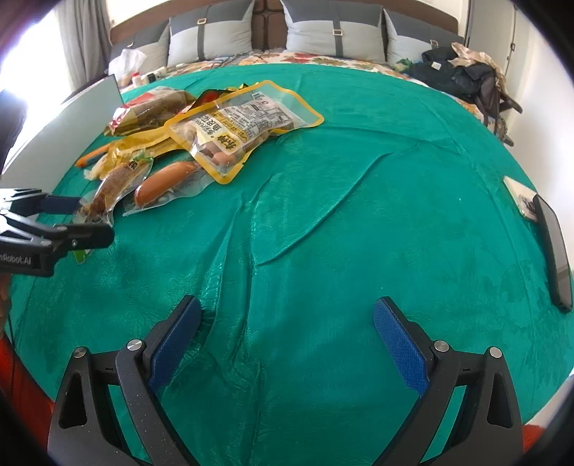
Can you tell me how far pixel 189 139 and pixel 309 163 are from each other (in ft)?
0.358

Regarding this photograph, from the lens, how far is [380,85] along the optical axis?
34.9cm

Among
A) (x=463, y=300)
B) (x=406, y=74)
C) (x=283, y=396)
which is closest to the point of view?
(x=283, y=396)

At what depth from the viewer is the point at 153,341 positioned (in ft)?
0.225

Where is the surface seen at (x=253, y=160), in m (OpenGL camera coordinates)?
(-0.027, 0.068, -0.187)

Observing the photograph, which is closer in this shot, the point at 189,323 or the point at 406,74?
the point at 189,323

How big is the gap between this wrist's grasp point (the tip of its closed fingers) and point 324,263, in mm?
31

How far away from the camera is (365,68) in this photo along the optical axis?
737 mm

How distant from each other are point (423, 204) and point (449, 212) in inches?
1.09

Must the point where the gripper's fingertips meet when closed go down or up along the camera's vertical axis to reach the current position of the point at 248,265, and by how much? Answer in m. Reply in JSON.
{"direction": "up", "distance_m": 0.020}

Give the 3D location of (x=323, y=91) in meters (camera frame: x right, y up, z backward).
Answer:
(0.065, 0.236, -0.299)

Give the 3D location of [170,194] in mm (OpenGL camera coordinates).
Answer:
(-91, 35, -160)

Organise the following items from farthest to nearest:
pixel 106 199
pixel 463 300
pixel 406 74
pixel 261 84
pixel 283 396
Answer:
pixel 406 74
pixel 261 84
pixel 106 199
pixel 463 300
pixel 283 396

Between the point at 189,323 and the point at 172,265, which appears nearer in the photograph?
the point at 189,323

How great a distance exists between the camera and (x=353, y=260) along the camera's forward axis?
130mm

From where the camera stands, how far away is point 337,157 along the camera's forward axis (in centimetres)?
18.9

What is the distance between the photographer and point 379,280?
0.403 ft

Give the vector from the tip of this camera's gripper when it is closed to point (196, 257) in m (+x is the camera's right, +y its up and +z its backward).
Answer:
(-0.057, 0.024, -0.005)

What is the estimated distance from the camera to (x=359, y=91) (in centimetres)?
30.8

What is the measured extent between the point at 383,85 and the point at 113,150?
49.1 cm

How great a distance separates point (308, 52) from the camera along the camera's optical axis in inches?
34.41

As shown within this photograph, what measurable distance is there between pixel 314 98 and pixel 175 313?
1.044ft

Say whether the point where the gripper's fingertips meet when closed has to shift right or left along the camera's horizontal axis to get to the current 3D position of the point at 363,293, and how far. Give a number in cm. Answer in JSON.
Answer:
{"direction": "right", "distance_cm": 4.5}

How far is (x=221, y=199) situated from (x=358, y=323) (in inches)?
5.03

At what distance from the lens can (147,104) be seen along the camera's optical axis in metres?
0.189

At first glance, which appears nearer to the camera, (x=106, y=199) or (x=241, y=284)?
(x=241, y=284)

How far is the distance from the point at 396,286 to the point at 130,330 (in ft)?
0.546
